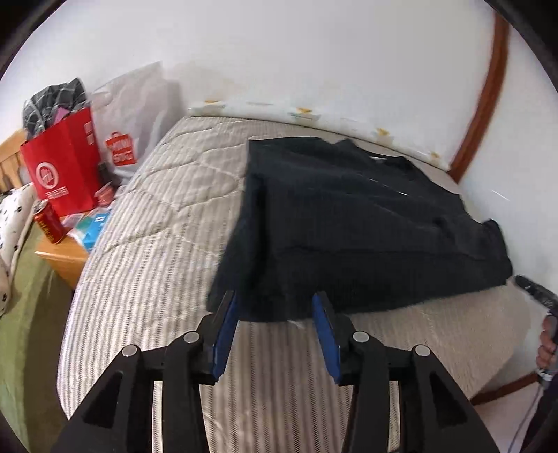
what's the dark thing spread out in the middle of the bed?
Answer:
It's a black garment that looks like a long-sleeved top.
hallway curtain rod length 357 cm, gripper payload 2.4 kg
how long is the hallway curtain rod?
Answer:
357 cm
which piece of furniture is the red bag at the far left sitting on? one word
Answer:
Chair
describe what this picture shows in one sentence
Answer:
A black gripper reaches over a bed with a light patterned cover and a dark garment laid out on it, with a red bag, a white plastic bag and a few small items off to the left.
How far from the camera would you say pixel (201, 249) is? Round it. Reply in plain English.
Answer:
About 8 inches from the camera.
